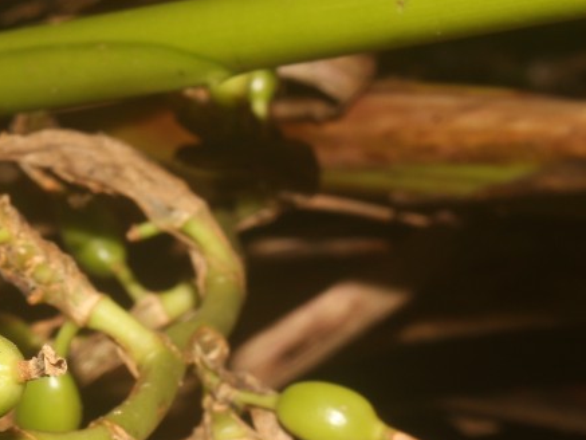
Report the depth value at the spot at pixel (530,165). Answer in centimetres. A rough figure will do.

about 27 centimetres

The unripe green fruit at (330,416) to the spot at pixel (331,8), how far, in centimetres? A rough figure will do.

about 5 centimetres

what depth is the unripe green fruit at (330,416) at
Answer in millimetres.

about 207 millimetres

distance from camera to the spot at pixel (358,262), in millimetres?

about 307 millimetres

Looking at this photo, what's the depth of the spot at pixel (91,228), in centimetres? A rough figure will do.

about 26 centimetres

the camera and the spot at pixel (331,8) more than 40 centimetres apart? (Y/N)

N

